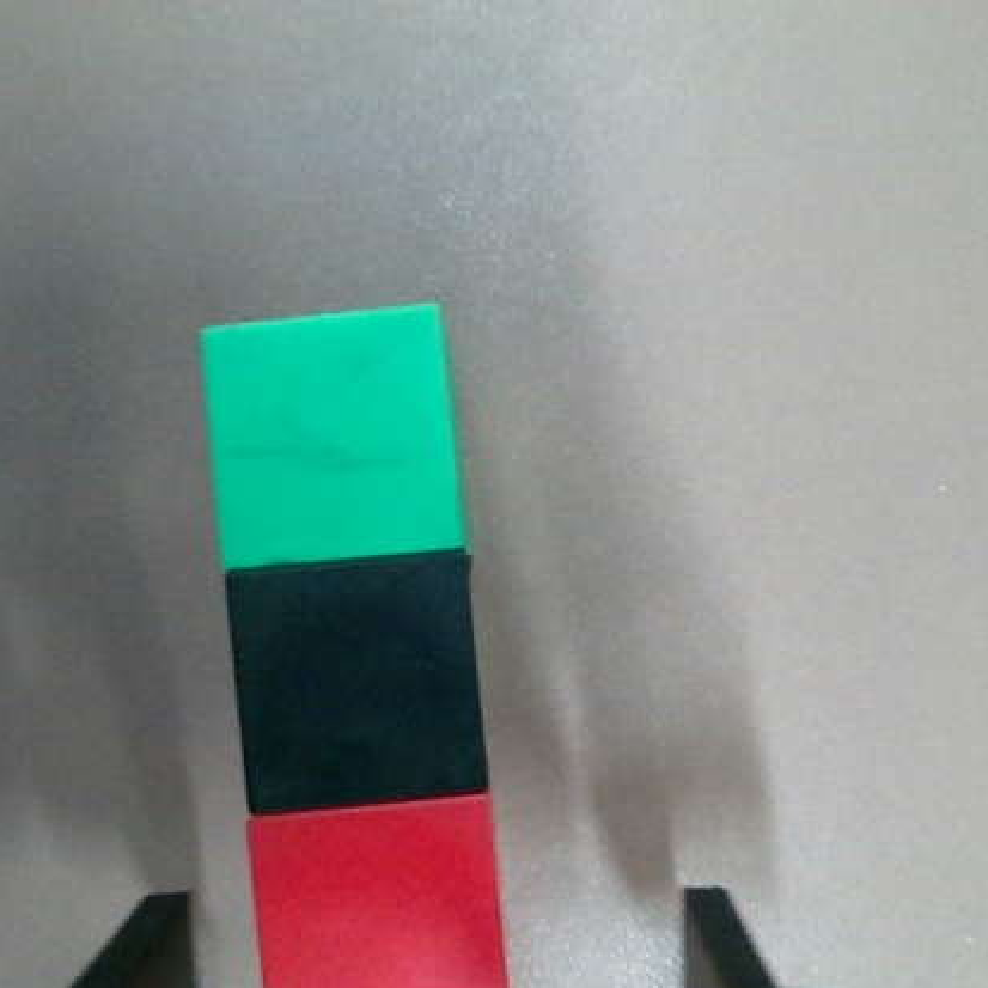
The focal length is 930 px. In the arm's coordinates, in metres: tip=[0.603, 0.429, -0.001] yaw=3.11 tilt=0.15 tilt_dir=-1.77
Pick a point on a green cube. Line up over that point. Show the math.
Green cube: pixel (326, 429)
Spot straight below the gripper: (437, 914)
Offset right in the picture ~ -0.014 m
Offset up in the picture ~ 0.081 m
Picture right, in the arm's axes = (cos(yaw), sin(yaw)) = (cos(3.11), sin(3.11)) = (-1.000, 0.032)
Picture up, in the arm's axes = (-sin(yaw), cos(yaw)) = (-0.032, -1.000)
Move = offset right * picture right + offset up * picture up = -0.014 * (-1.000, 0.032) + 0.081 * (-0.032, -1.000) = (0.011, -0.081) m
Target = tip + move = (0.603, 0.429) + (0.011, -0.081) = (0.614, 0.348) m
Distance to move = sqrt(0.011**2 + (-0.081)**2) = 0.082 m
Lined up already (within 0.02 m)? 0.082 >= 0.02, so no
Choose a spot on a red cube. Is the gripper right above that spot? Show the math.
Red cube: pixel (381, 922)
Spot straight below the gripper: (437, 914)
Offset right in the picture ~ -0.006 m
Offset up in the picture ~ 0.012 m
Picture right, in the arm's axes = (cos(yaw), sin(yaw)) = (cos(3.11), sin(3.11)) = (-1.000, 0.032)
Picture up, in the arm's axes = (-sin(yaw), cos(yaw)) = (-0.032, -1.000)
Move = offset right * picture right + offset up * picture up = -0.006 * (-1.000, 0.032) + 0.012 * (-0.032, -1.000) = (0.006, -0.012) m
Target = tip + move = (0.603, 0.429) + (0.006, -0.012) = (0.609, 0.417) m
Distance to move = sqrt(0.006**2 + (-0.012)**2) = 0.013 m
Lined up (within 0.02 m)? 0.013 < 0.02, so yes
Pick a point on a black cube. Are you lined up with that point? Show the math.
Black cube: pixel (357, 675)
Spot straight below the gripper: (437, 914)
Offset right in the picture ~ -0.009 m
Offset up in the picture ~ 0.046 m
Picture right, in the arm's axes = (cos(yaw), sin(yaw)) = (cos(3.11), sin(3.11)) = (-1.000, 0.032)
Picture up, in the arm's axes = (-sin(yaw), cos(yaw)) = (-0.032, -1.000)
Move = offset right * picture right + offset up * picture up = -0.009 * (-1.000, 0.032) + 0.046 * (-0.032, -1.000) = (0.008, -0.046) m
Target = tip + move = (0.603, 0.429) + (0.008, -0.046) = (0.611, 0.383) m
Distance to move = sqrt(0.008**2 + (-0.046)**2) = 0.047 m
Lined up (within 0.02 m)? 0.047 >= 0.02, so no
